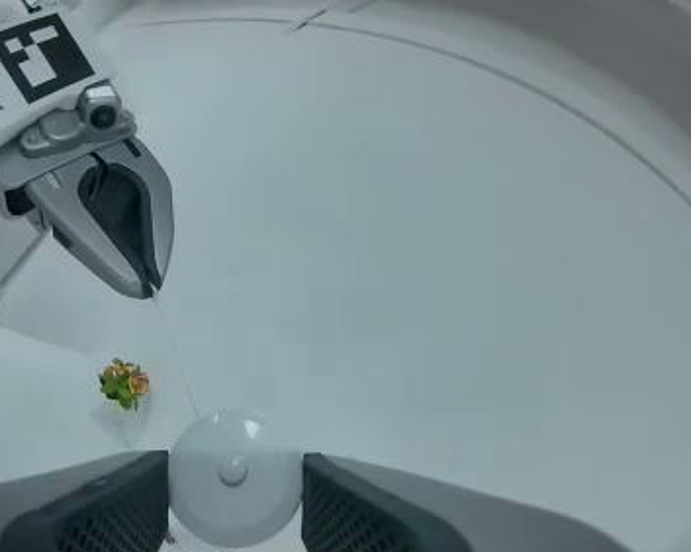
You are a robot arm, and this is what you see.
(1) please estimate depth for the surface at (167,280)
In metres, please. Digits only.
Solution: 0.625
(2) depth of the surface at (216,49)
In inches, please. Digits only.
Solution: 49.3
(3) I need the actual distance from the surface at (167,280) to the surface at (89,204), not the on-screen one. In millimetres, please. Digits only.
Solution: 559
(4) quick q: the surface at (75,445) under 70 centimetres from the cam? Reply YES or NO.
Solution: YES
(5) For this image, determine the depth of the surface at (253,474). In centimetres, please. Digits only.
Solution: 9.0
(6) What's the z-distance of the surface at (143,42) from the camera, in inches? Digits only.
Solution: 63.1
